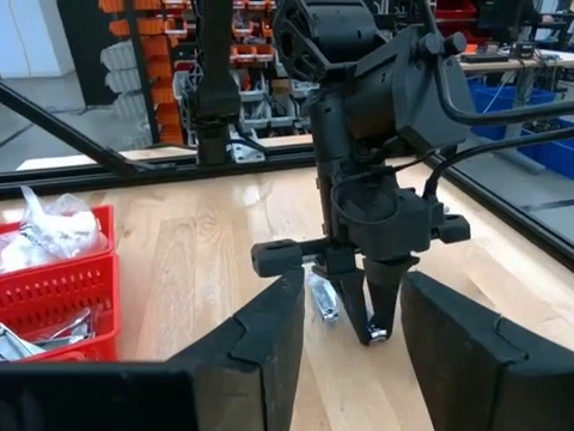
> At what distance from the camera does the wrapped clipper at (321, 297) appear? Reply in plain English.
The wrapped clipper at (321, 297) has a depth from the camera of 14.5 in.
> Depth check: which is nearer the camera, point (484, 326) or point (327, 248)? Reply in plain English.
Between point (484, 326) and point (327, 248), the one more in the foreground is point (484, 326).
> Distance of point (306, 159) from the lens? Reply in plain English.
The distance between the lens and point (306, 159) is 26.7 in.
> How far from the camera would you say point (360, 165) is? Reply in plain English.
The range from the camera to point (360, 165) is 11.3 in.
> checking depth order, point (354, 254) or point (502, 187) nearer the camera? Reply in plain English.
Comparing point (354, 254) and point (502, 187), the smaller distance from the camera belongs to point (354, 254).
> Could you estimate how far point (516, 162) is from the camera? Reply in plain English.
The range from the camera to point (516, 162) is 106.5 in.
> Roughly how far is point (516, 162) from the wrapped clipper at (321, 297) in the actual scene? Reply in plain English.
The actual distance between point (516, 162) and the wrapped clipper at (321, 297) is close to 113.5 in.
